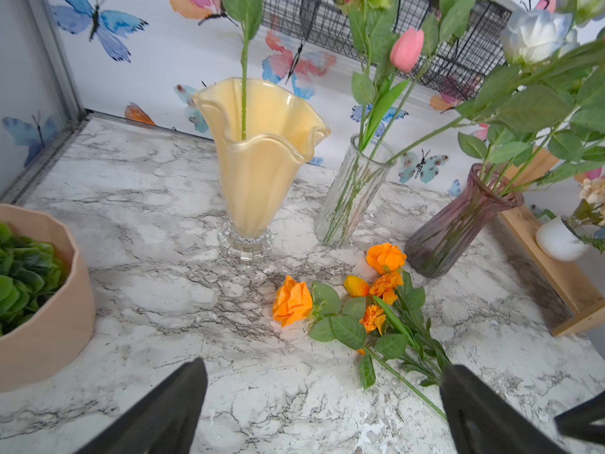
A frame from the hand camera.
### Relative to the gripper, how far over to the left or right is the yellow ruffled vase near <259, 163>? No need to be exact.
Looks like 7 centimetres to the left.

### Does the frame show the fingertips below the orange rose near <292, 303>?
Yes.

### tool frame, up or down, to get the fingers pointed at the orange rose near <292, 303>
It's down.

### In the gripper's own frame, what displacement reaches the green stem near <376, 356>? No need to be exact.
It's 8 centimetres to the right, 23 centimetres down and 19 centimetres forward in the gripper's frame.

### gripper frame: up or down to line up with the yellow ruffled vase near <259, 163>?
The gripper should go up.

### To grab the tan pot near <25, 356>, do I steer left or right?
Left, no doubt.

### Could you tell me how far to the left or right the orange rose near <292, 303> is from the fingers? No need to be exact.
It's 4 centimetres to the left.

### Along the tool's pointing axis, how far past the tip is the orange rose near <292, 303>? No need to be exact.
That'd be 21 centimetres.

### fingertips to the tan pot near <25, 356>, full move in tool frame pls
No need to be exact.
Using the gripper's own axes, the move from the fingertips to the tan pot near <25, 356> is 25 centimetres to the left, 9 centimetres down and 8 centimetres forward.

